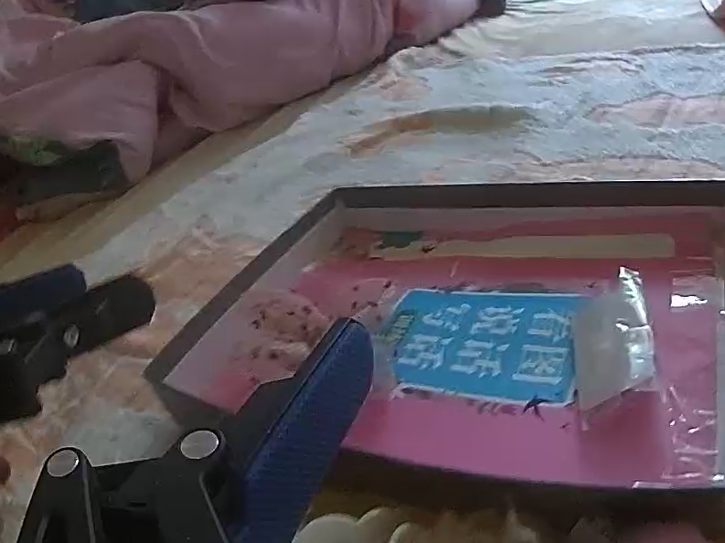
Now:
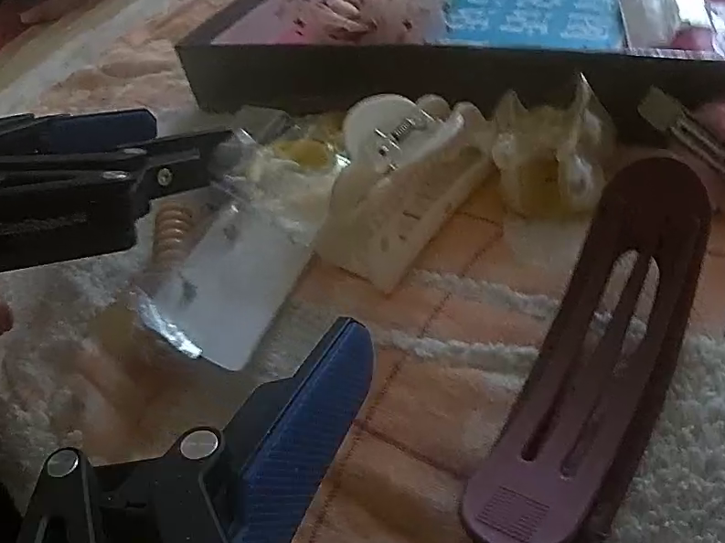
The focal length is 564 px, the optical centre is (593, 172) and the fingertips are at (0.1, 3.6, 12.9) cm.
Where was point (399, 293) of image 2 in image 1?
out of view
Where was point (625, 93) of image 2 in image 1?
[560, 507]
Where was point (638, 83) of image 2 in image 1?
[568, 505]
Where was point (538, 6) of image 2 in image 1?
[492, 333]
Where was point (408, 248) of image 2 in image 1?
out of view
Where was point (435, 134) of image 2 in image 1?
out of view
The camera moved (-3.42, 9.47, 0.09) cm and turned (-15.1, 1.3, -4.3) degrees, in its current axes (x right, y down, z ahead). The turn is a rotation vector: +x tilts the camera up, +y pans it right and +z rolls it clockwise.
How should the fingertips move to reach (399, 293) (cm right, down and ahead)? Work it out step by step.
Match in image 1: out of view, so can't triangulate
Depth ≈ 15.4 cm
Right of the camera ≈ -5.6 cm
Down from the camera ≈ 3.5 cm
Offset = (right, down, depth) - fingertips = (-5.6, 3.5, 15.4) - (0.1, 3.6, 12.9) = (-5.7, -0.1, 2.5) cm
If I closed now, would that point be between the fingertips? no
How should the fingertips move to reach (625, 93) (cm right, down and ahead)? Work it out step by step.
Match in image 1: (560, 507)
Lens distortion: too large to triangulate
Depth ≈ 19.3 cm
Right of the camera = (x - centre x) × depth / focal length = (625 - 593) × 19.3 / 564 = 1.1 cm
Down from the camera = (y - centre y) × depth / focal length = (93 - 172) × 19.3 / 564 = -2.7 cm
Offset = (right, down, depth) - fingertips = (1.1, -2.7, 19.3) - (0.1, 3.6, 12.9) = (1.0, -6.3, 6.4) cm
If I closed now, would that point be between the fingertips? no
